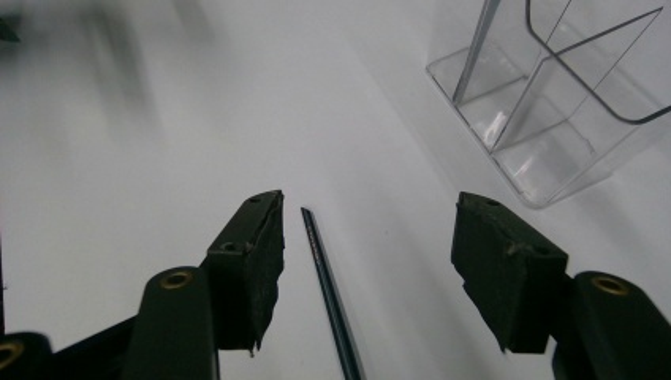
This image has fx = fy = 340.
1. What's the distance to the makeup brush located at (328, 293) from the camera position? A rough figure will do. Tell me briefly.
It's roughly 192 mm from the lens.
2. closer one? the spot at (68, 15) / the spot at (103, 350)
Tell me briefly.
The spot at (103, 350) is closer to the camera.
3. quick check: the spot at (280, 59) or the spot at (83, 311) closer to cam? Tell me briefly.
The spot at (83, 311) is closer to the camera.
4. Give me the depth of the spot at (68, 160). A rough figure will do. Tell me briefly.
The camera is 260 mm from the spot at (68, 160).
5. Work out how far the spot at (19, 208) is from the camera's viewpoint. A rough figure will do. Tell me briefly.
About 249 mm.
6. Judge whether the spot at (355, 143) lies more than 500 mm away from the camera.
No.
